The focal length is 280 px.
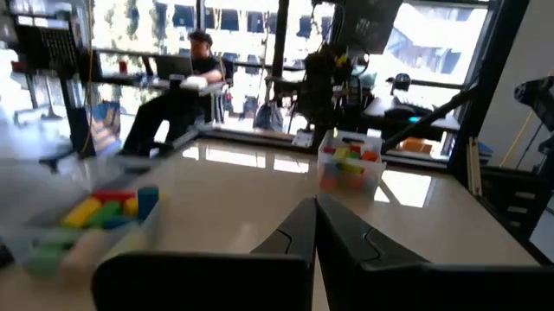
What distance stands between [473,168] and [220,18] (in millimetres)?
3316

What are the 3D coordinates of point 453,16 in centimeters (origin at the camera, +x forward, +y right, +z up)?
(303.6, 190.0, 155.0)

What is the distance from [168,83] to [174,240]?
6.498ft

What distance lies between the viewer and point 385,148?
0.745 metres

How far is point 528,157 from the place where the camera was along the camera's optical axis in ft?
9.124

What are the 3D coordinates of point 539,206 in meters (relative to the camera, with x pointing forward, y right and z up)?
(0.713, 0.668, -0.123)

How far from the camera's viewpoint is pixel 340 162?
559mm

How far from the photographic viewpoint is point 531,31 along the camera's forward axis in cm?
256.0

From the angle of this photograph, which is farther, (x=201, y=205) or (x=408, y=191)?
(x=408, y=191)

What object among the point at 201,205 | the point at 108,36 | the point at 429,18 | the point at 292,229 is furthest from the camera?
the point at 108,36

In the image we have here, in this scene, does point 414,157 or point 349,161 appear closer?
point 349,161

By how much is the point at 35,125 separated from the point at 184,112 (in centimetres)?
234.8

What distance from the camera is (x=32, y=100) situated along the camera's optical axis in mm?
3383

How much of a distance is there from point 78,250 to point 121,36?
12.411 feet

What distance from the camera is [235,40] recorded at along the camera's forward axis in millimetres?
3352

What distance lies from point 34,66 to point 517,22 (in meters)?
2.816

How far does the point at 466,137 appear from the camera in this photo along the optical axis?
2.304 feet

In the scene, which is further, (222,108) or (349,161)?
(222,108)

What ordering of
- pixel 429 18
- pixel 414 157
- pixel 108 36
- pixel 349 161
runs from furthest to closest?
pixel 108 36 > pixel 429 18 > pixel 414 157 > pixel 349 161

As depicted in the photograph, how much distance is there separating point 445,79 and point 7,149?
4634mm

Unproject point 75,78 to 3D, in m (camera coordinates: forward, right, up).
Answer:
(2.074, -1.524, 0.599)

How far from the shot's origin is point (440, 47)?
3143 mm

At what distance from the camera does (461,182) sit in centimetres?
69.9
